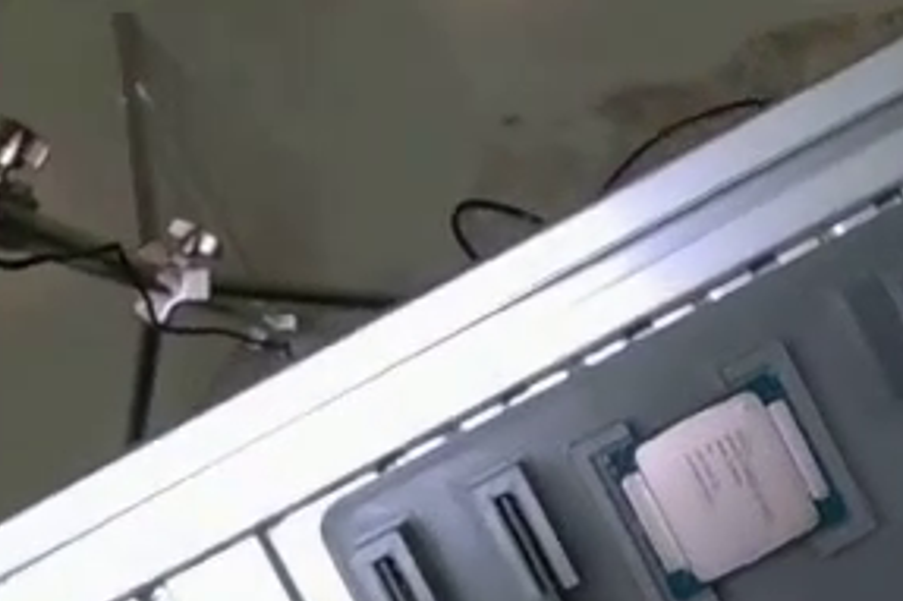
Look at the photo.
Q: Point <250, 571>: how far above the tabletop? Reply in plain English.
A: Its height is 0.0 cm.
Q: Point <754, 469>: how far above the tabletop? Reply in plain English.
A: It's 2.4 cm up.
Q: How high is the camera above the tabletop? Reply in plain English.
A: The camera is at 35.3 cm.
